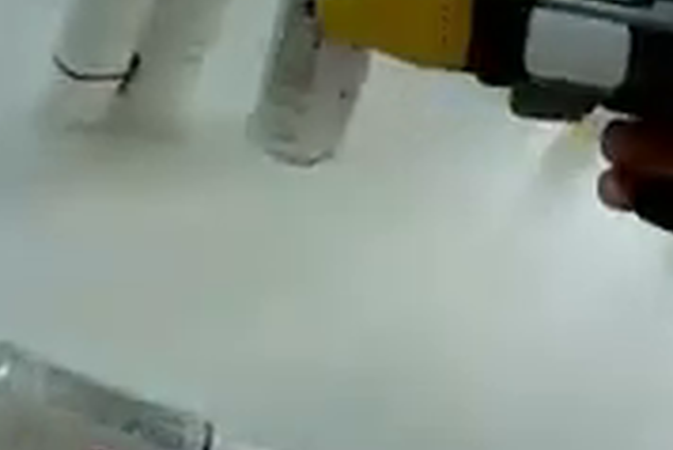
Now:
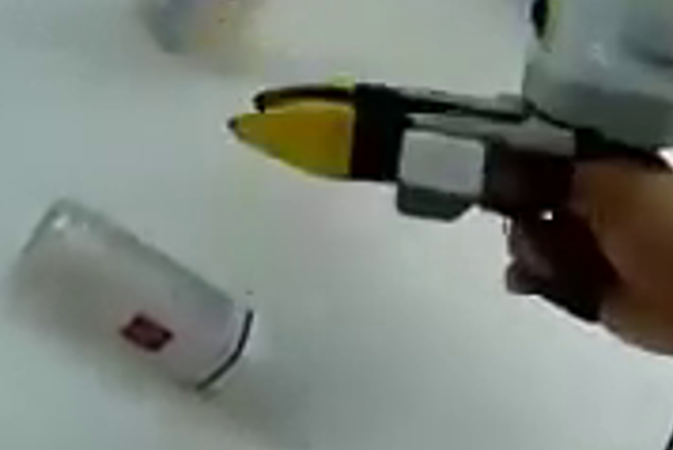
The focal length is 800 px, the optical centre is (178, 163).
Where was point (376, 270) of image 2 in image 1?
[334, 342]
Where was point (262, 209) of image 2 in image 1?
[208, 306]
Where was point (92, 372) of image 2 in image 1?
out of view
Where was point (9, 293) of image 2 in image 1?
out of view
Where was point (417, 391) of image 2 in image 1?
out of view
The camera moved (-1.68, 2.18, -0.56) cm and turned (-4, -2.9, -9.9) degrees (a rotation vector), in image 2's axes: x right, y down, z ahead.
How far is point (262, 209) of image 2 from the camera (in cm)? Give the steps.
Same point in image 1: (208, 306)
Lens distortion: small
Without the rotation = (208, 306) rotated by (4, 2.9, 9.9) degrees = (228, 256)
Parallax in y = 256 - 209 = 47 px
Pixels from centre = 256 - 163 = 93 px
Depth = (focal length * move down - pixels from centre * move ahead) / parallax = (800 * 2.18 - 93 * (-0.56)) / 47 = (1744 - (-52.08)) / 47 = 1796.08 / 47 = 38.2 cm
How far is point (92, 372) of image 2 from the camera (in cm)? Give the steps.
Same point in image 1: out of view, so can't triangulate
Depth ~ 26.7 cm
